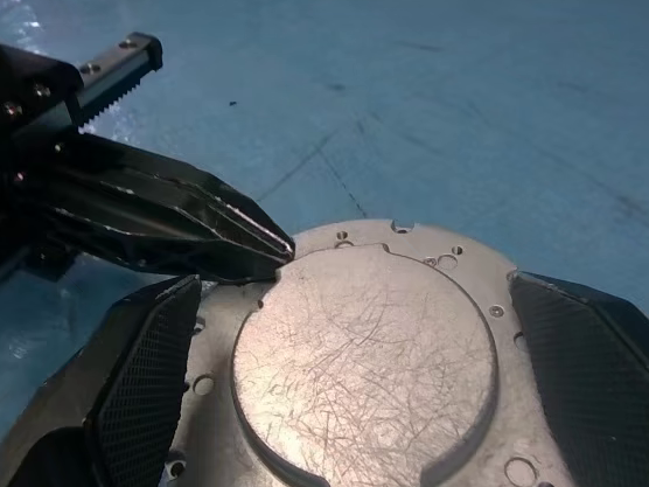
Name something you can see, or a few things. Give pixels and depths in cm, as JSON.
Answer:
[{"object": "lid", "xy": [365, 375], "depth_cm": 9.3}]

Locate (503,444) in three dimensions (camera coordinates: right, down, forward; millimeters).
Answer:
(32, 36, 85)

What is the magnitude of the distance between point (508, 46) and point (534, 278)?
0.678ft

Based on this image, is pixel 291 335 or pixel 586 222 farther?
pixel 586 222

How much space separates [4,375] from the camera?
0.144 m

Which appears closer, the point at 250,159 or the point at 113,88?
the point at 113,88

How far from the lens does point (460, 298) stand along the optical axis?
0.336 ft

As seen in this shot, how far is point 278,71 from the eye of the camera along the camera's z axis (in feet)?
0.856

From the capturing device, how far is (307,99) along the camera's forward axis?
24.0 cm

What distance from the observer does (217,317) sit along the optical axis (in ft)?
0.369

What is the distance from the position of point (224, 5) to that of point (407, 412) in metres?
0.331

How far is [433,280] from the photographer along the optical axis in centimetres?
10.6

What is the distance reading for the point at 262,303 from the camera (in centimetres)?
10.7

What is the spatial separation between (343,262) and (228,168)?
0.372ft

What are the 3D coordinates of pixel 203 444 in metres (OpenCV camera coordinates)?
(-0.025, 0.041, 0.094)

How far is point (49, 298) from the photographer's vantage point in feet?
0.534

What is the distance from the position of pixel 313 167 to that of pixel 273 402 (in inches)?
5.13

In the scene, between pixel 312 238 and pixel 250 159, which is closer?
pixel 312 238
